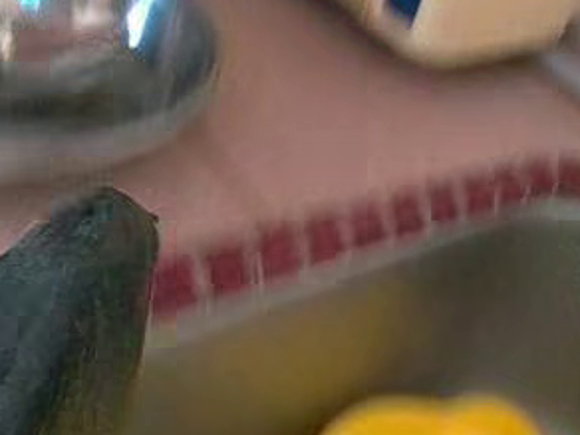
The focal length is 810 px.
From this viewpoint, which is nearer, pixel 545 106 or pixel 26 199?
pixel 26 199

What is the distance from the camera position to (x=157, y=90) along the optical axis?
0.283 metres

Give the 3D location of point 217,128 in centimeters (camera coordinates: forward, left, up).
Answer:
(30.6, 2.8, 3.5)

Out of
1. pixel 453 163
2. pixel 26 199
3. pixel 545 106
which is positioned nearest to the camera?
pixel 26 199

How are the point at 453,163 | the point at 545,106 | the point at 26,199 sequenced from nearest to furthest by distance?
the point at 26,199 → the point at 453,163 → the point at 545,106

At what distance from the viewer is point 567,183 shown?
0.341 m

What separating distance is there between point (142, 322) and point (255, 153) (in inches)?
8.17

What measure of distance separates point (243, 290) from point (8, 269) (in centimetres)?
18.1

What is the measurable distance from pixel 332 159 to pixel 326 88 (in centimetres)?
5.2

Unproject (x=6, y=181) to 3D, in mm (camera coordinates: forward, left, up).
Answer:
(253, 89, 12)

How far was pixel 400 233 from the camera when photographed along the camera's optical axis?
0.959 feet

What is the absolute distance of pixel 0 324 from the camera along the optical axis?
6.7 centimetres

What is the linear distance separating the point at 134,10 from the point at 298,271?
12.5 centimetres

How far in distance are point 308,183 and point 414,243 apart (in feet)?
0.148

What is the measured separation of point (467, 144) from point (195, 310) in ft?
0.502

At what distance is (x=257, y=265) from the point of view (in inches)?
10.20

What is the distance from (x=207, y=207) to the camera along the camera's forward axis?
0.887 ft

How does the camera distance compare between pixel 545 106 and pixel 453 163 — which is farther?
pixel 545 106

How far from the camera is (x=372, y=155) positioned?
1.036 feet

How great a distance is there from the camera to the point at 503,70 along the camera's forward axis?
0.396 meters

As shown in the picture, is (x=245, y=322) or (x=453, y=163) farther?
(x=453, y=163)

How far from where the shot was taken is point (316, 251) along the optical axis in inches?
10.71

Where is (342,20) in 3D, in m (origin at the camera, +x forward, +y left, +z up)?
(0.396, -0.027, 0.100)
